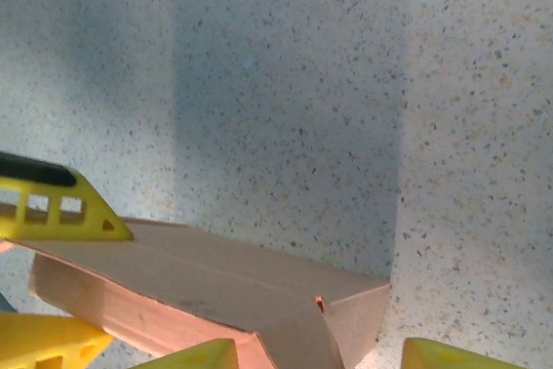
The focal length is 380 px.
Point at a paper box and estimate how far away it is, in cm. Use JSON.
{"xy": [178, 287], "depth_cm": 12.2}
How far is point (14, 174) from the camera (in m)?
0.126
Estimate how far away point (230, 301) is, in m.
0.119
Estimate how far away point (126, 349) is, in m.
0.284
